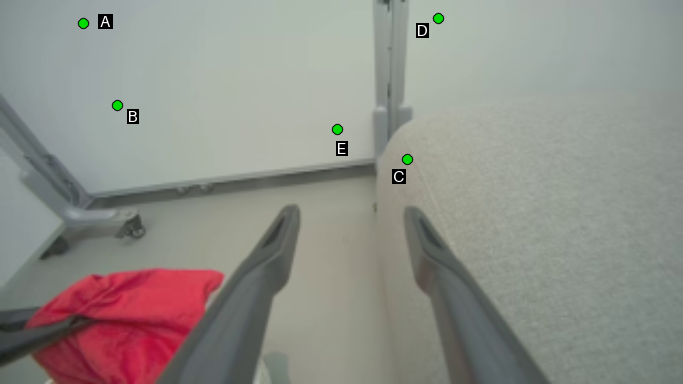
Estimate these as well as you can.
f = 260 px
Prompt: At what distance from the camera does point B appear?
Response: ~0.655 m

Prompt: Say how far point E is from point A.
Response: ~0.624 m

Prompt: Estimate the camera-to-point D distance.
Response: ~0.582 m

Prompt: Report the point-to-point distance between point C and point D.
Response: ~0.439 m

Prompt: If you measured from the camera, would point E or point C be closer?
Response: point C

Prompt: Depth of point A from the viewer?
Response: ~0.536 m

